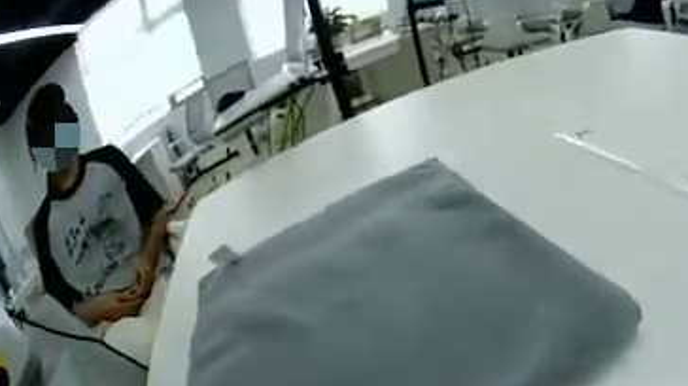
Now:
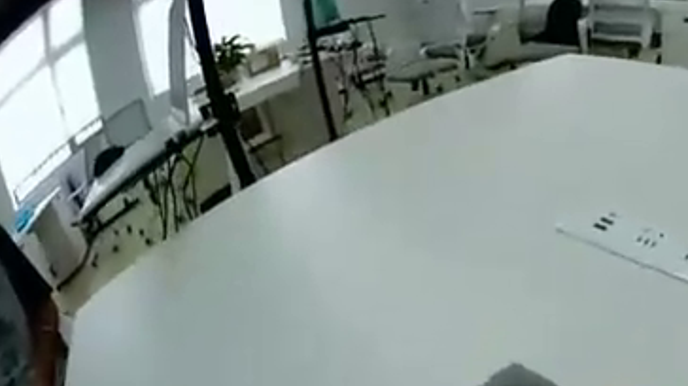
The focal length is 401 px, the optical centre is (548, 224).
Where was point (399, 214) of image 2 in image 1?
[455, 129]
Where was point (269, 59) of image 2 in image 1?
[371, 28]
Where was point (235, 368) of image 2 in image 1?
[329, 206]
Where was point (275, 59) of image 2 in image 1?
[377, 28]
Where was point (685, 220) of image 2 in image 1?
[640, 134]
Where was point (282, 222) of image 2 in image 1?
[376, 136]
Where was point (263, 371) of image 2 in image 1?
[347, 206]
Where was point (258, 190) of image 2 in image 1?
[359, 120]
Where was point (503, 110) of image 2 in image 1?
[552, 69]
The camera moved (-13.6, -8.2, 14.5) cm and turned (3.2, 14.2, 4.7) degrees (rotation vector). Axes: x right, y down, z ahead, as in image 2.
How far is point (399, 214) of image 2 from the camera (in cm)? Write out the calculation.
Match in image 1: (455, 129)
Lens distortion: too large to triangulate
Depth ≈ 38.0 cm
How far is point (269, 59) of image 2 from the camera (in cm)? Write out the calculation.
Match in image 1: (371, 28)
Lens distortion: too large to triangulate
Depth ≈ 211.5 cm
